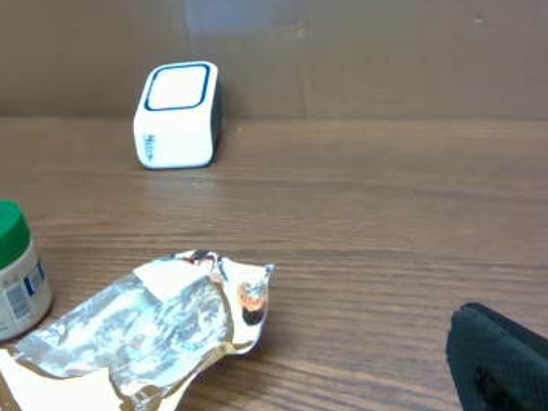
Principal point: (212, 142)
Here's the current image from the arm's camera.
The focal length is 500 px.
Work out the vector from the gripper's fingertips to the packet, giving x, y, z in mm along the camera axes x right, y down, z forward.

(-63, 95, 193)

